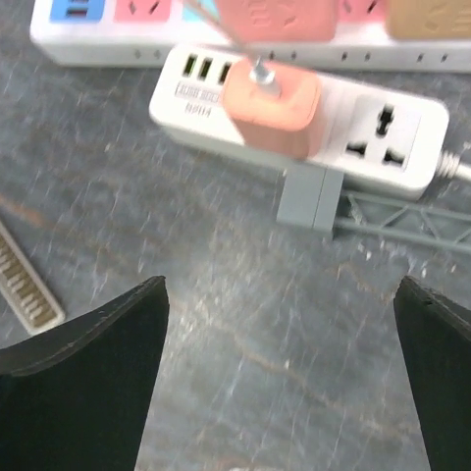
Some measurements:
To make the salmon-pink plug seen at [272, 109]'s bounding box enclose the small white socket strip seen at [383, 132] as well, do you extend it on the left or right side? Right
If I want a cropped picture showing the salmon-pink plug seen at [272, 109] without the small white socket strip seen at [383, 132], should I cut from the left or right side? Right
